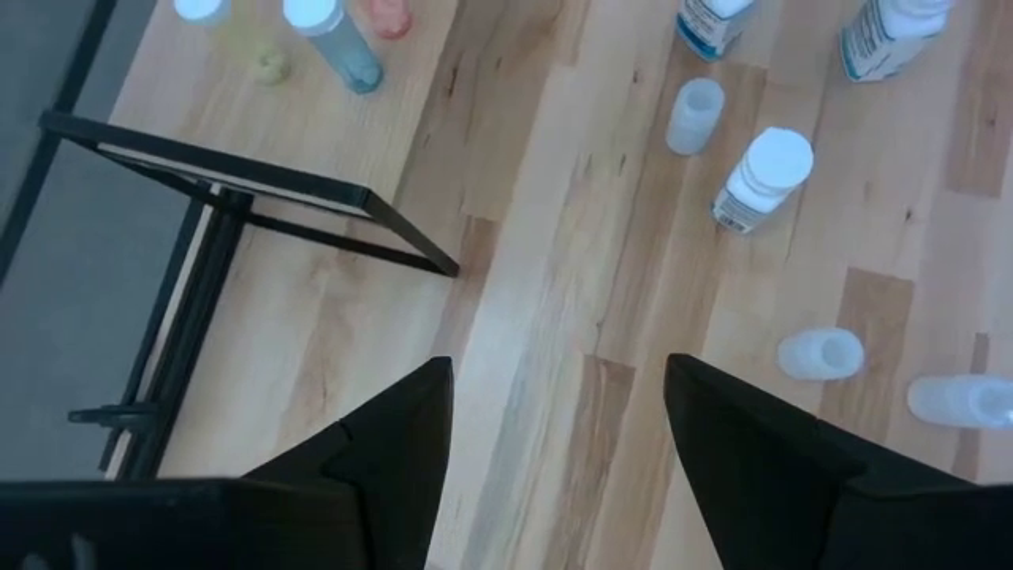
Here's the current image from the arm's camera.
> Compared with the cap at (322, 22), is the small white-capped bottle at (698, 105) on the right or the left in the picture?
right
> Is the white-capped medicine bottle at (771, 171) too broad to fit between fingers with a 50 millimetres opening?
no
> When the white-capped medicine bottle at (771, 171) is moved to the cap at (322, 22), does it go right or left in the photo?
left
> Quick one: the small white-capped bottle at (698, 105) wider than 50 millimetres?
no
> in the photo, does the cap at (322, 22) have to go down or up to get to the white-capped medicine bottle at (771, 171)?
down
